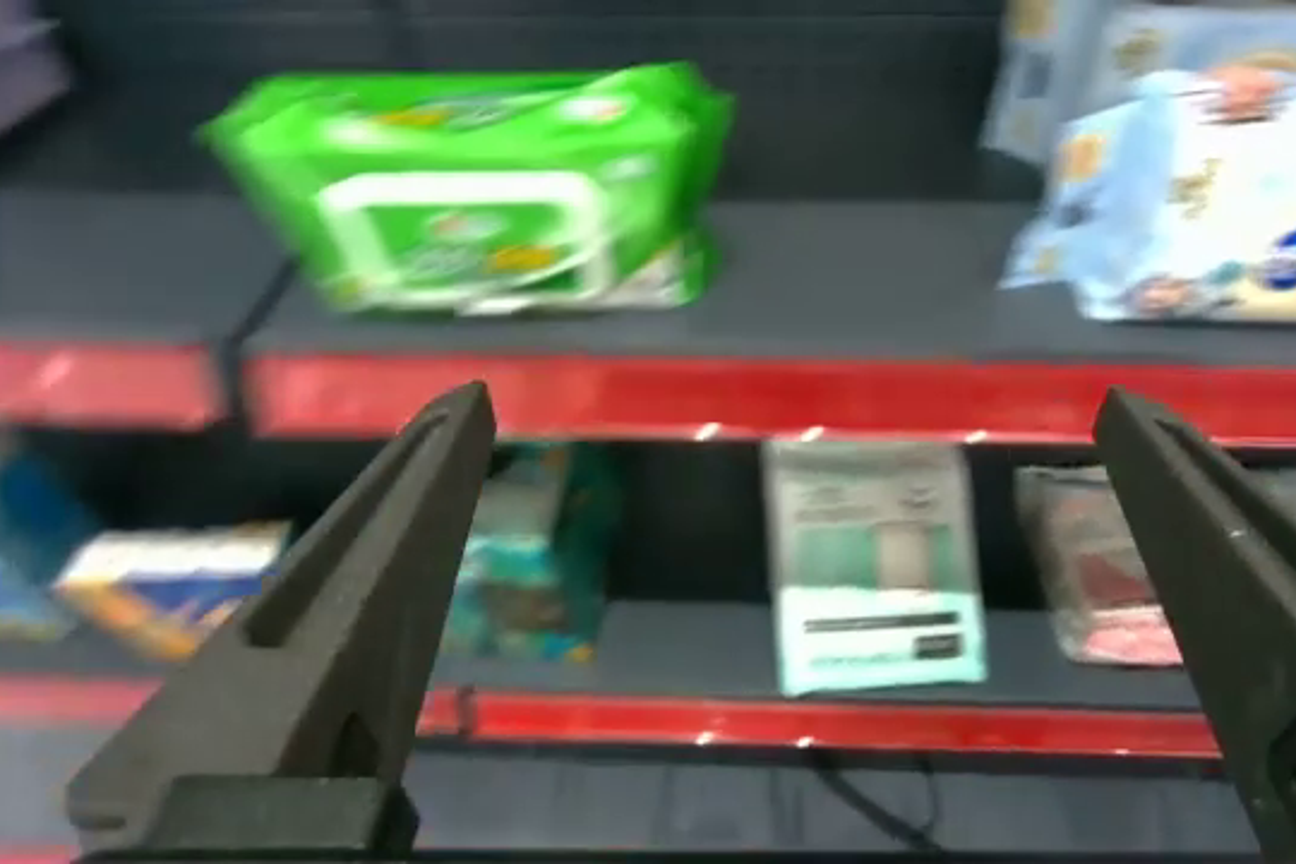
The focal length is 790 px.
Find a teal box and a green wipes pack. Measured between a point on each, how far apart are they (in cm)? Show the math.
Teal box: at (526, 613), depth ≈ 62.8 cm
Green wipes pack: at (466, 193), depth ≈ 33.9 cm
Offset in the image plane ≈ 24.8 cm
Depth offset = 62.8 - 33.9 = 28.9 cm
Straight-line distance = √(offset in the image plane² + depth offset²) = √(24.8² + 28.9²) = 38.1 cm
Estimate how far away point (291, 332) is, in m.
0.389
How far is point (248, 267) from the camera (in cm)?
42.2
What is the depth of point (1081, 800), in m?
0.955
